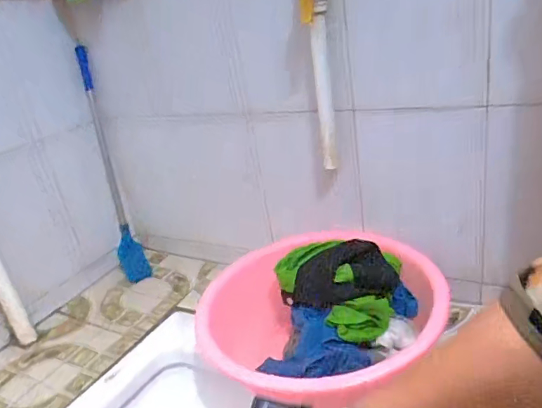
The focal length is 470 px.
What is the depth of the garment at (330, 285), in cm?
75.0
